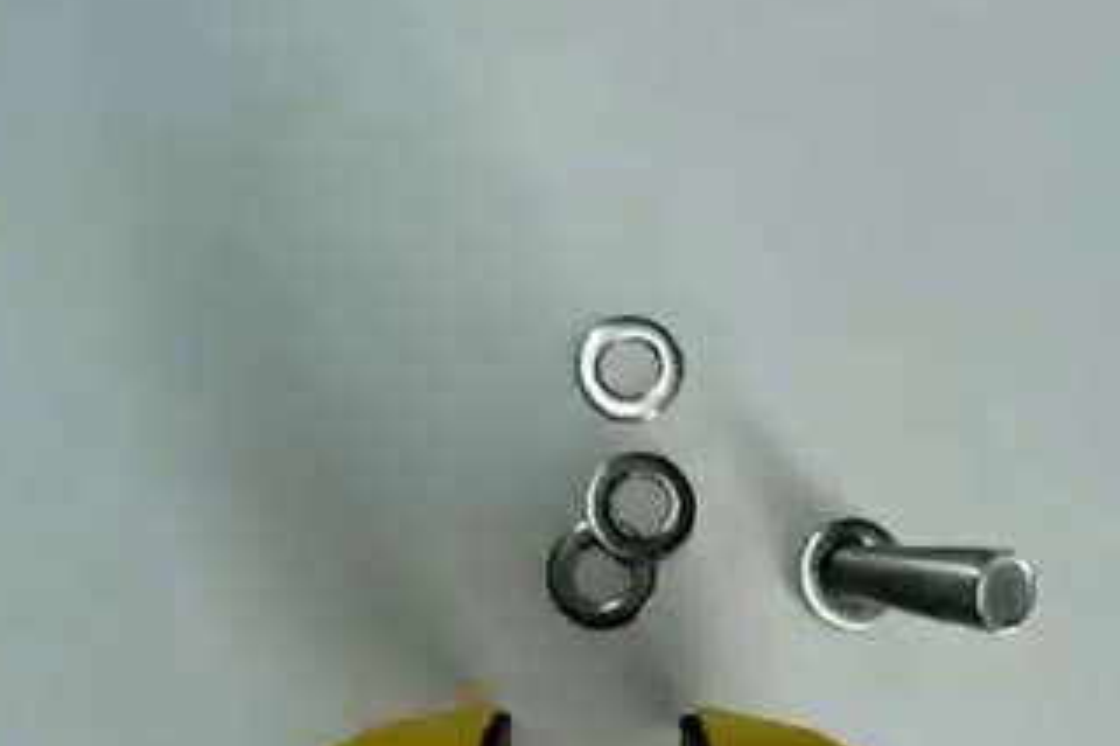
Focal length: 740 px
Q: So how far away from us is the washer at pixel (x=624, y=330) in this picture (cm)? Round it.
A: Approx. 13 cm
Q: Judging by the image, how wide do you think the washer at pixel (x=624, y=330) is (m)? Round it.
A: Approx. 0.02 m
